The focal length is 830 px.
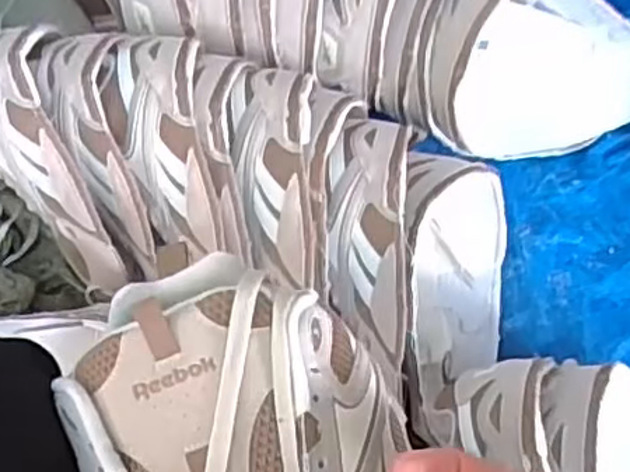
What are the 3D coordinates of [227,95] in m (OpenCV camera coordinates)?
(-0.069, -0.108, 0.659)

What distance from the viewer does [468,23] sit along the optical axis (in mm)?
701

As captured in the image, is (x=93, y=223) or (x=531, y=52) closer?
(x=93, y=223)

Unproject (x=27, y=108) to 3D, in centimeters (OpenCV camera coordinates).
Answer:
(-21.4, -9.3, 61.6)

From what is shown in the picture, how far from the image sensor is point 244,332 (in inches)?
12.43

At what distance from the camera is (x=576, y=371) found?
2.097 feet

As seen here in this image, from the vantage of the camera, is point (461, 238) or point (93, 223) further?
point (461, 238)

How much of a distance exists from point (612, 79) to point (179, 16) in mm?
401

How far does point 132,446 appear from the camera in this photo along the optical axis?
0.313 metres

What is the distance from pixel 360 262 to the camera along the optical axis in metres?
0.634

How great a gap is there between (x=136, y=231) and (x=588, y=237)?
1.399 feet

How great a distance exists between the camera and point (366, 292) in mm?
635

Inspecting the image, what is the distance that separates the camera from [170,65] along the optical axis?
2.111 ft

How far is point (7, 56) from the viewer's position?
0.629 m

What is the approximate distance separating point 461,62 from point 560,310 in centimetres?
24.6

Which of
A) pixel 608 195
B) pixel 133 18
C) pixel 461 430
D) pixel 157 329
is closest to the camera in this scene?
pixel 157 329

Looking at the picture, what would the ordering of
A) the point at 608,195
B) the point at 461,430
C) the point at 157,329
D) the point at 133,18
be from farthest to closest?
1. the point at 608,195
2. the point at 133,18
3. the point at 461,430
4. the point at 157,329

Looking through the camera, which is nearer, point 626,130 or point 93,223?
point 93,223

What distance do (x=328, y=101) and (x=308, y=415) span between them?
15.21 inches

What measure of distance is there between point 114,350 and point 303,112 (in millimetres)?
348

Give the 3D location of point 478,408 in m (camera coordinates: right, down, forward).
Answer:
(0.121, 0.129, 0.610)

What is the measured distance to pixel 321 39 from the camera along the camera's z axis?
734 mm

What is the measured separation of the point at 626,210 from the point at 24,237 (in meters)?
0.561
